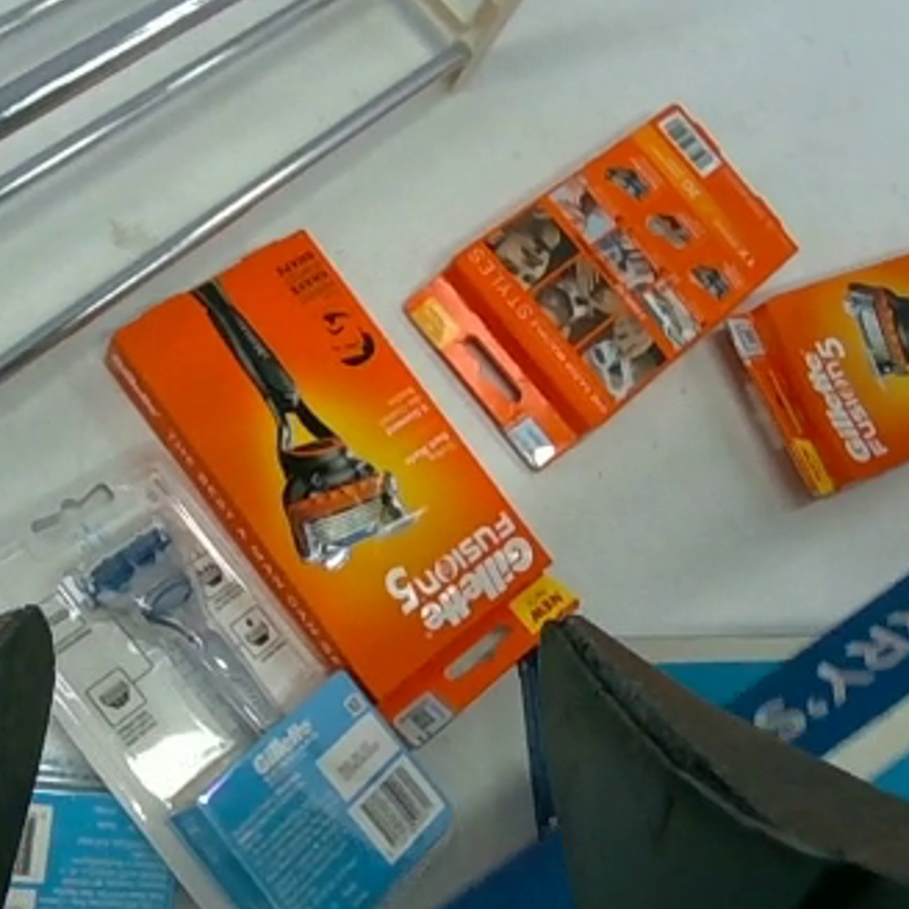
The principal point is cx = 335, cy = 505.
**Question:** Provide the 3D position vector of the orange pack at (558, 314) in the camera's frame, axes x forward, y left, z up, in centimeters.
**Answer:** (48.6, -10.0, 8.5)

